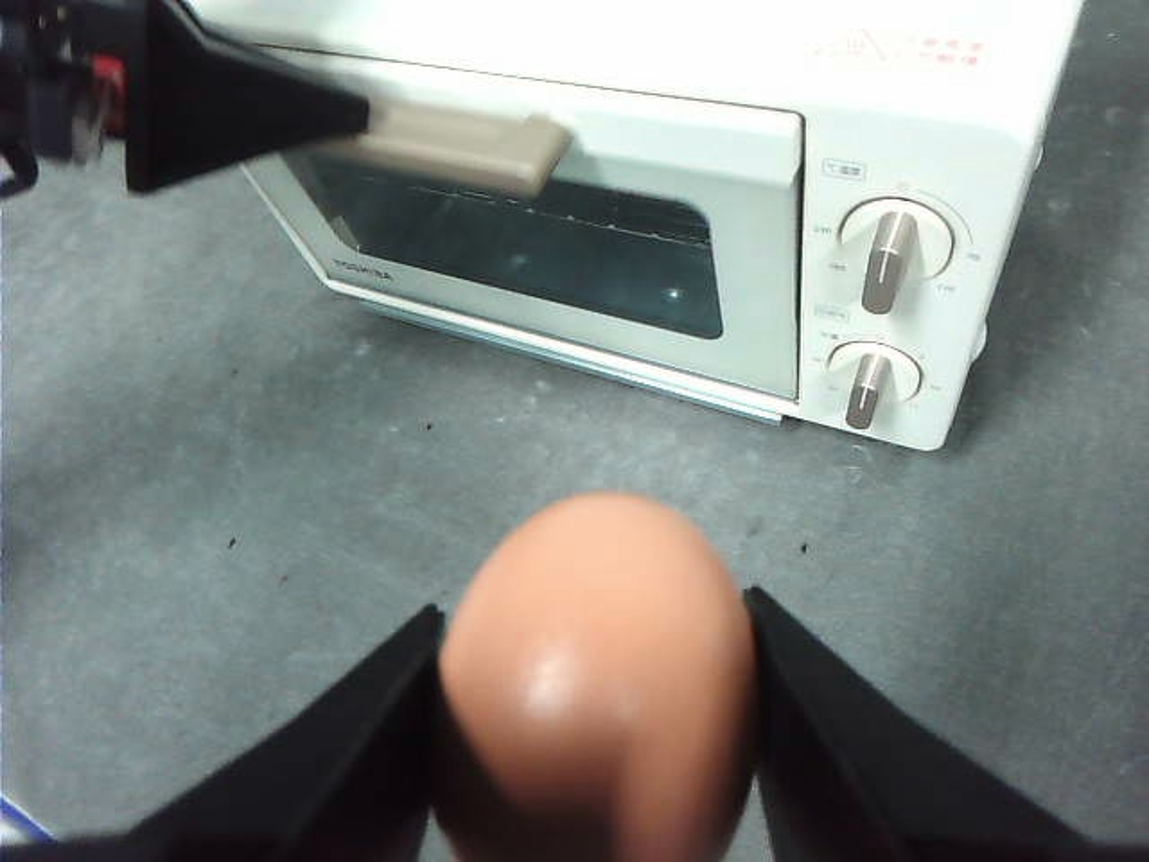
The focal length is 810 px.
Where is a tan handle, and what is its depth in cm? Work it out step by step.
Position in the image: (485, 151)
Edge pixels: (439, 178), (454, 109)
Size in the image = sqrt((454 - 439)^2 + (178 - 109)^2) = 71 px
Real size ≈ 2.6 cm
Depth = focal length * real size / size in the image = 810 * 2.6 / 71 = 29.7 cm
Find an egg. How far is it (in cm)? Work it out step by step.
Position in the image: (596, 656)
Edge pixels: (440, 677), (754, 677)
Size in the image = 754 - 440 = 314 px
Real size ≈ 3.8 cm
Depth = focal length * real size / size in the image = 810 * 3.8 / 314 = 9.8 cm
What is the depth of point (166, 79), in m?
0.255
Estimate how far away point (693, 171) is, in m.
0.285
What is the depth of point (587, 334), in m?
0.420
